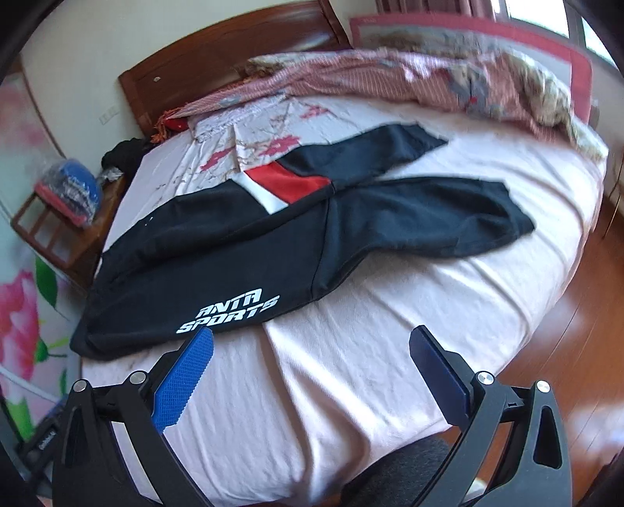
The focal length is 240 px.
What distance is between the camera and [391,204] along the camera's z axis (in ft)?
1.032

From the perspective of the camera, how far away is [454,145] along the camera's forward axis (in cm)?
39.9

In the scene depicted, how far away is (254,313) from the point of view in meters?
0.263

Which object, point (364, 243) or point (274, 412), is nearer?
point (274, 412)

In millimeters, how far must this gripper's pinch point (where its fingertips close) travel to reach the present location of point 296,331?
136

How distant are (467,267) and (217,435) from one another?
1.171 feet

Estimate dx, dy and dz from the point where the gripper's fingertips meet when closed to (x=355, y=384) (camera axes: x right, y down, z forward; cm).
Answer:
(4.2, 8.6, 8.3)

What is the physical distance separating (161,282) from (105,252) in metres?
0.303

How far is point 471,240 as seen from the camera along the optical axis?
254 mm

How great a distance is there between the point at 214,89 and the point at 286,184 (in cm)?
160.2

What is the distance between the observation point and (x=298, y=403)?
20.2cm

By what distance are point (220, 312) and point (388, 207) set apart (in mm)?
259

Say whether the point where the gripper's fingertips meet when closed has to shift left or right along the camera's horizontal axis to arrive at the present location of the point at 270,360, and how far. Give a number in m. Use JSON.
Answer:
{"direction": "left", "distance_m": 0.047}

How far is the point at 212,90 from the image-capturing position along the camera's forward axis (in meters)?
1.320

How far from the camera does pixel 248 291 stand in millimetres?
293

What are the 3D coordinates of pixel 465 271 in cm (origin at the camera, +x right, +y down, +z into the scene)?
(18.8, 1.4, 25.2)

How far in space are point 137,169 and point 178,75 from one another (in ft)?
2.575

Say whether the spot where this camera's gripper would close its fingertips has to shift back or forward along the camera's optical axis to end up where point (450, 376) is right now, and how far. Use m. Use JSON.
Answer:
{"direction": "back", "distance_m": 0.060}

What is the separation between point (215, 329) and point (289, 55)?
60.53 inches

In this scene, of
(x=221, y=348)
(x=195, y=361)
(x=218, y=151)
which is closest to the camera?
(x=195, y=361)

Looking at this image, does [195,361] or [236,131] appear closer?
[195,361]

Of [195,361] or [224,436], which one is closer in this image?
[195,361]

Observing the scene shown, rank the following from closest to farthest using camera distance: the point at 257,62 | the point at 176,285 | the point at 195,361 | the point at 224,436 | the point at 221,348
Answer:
the point at 195,361 < the point at 224,436 < the point at 221,348 < the point at 176,285 < the point at 257,62

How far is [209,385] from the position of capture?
0.236m

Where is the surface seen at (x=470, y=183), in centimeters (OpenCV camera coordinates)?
(25.4, -12.3, 31.1)

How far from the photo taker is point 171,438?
0.654 ft

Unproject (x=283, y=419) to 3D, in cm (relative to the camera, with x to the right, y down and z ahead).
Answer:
(-2.9, 16.2, 20.3)
